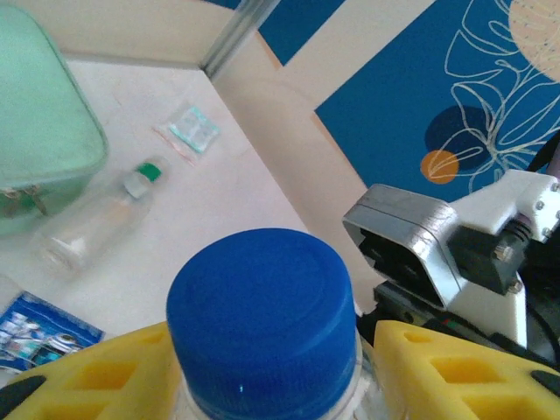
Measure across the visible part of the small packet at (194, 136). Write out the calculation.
Actual size: about 8.3 cm
Edge pixels: (172, 114), (207, 149)
Size in the image = sqrt((207 - 172)^2 + (149 - 114)^2) = 49 px
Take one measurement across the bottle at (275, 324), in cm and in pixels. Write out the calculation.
Actual size: about 3.6 cm
Edge pixels: (168, 324), (354, 324)
Size in the image = 354 - 168 = 186 px
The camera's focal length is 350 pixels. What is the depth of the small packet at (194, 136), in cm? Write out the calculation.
Depth = focal length * actual size / size in the image = 350 * 8.3 / 49 = 59.3 cm
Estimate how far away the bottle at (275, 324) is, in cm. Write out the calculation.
Depth = focal length * actual size / size in the image = 350 * 3.6 / 186 = 6.8 cm
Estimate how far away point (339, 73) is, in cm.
65.0
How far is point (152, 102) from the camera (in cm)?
57.7
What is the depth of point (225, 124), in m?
0.685
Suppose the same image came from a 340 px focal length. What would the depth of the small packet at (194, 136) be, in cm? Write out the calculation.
Depth = focal length * actual size / size in the image = 340 * 8.3 / 49 = 57.6 cm
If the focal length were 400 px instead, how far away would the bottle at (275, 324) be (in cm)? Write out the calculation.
Depth = focal length * actual size / size in the image = 400 * 3.6 / 186 = 7.7 cm
